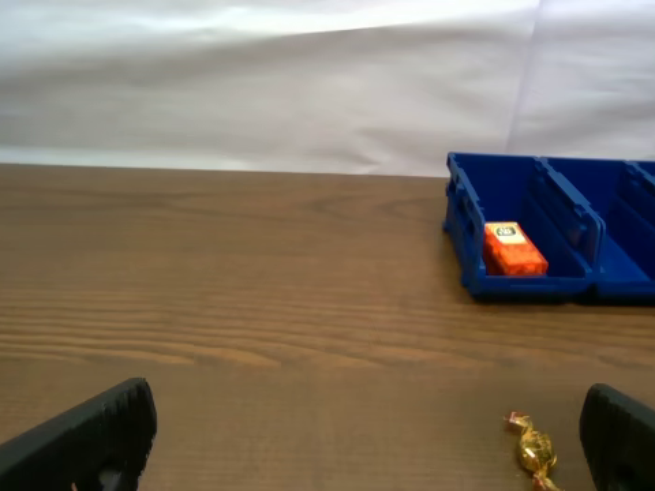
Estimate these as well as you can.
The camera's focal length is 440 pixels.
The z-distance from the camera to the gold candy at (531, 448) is 25.1 cm.
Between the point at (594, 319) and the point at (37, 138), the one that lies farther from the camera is the point at (37, 138).
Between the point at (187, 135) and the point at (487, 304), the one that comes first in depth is the point at (487, 304).
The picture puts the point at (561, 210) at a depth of 38.8 cm.
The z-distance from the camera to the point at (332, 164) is 59.5 cm.
